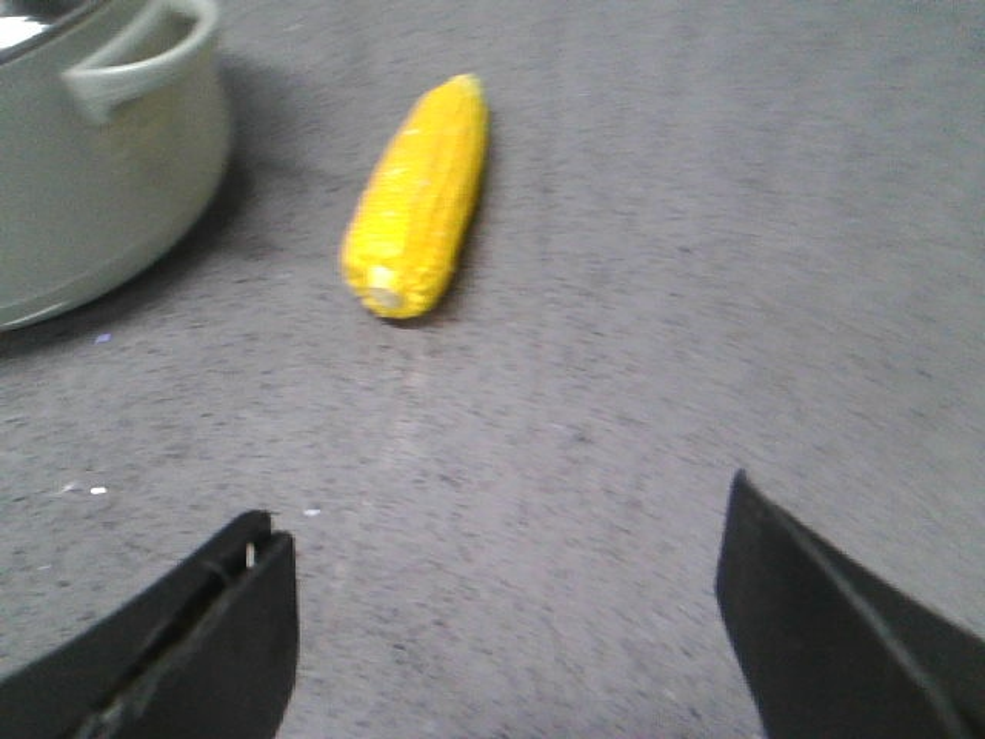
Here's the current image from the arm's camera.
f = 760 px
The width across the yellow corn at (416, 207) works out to 5.3 cm.
